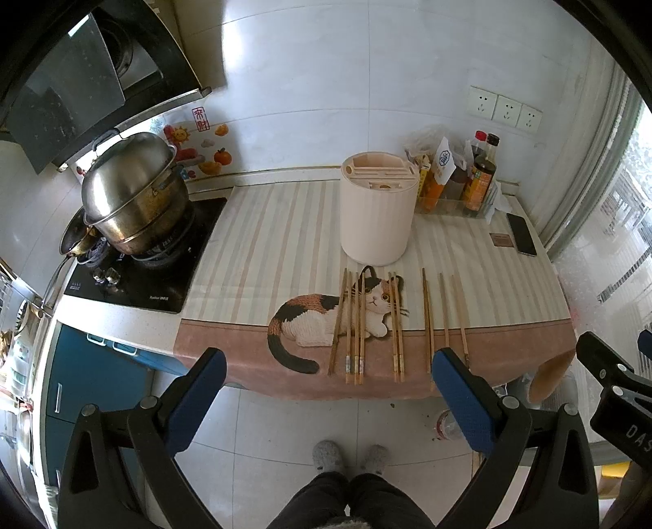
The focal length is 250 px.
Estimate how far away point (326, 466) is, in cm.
81.1
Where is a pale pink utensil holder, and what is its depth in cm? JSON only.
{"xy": [379, 184], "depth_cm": 38.8}
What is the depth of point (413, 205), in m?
0.429
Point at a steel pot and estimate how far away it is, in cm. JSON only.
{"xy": [134, 197], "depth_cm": 38.6}
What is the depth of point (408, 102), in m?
0.489
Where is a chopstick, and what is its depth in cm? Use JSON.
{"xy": [338, 318], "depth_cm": 46.4}
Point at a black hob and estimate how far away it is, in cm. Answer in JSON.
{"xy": [155, 280], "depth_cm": 54.2}
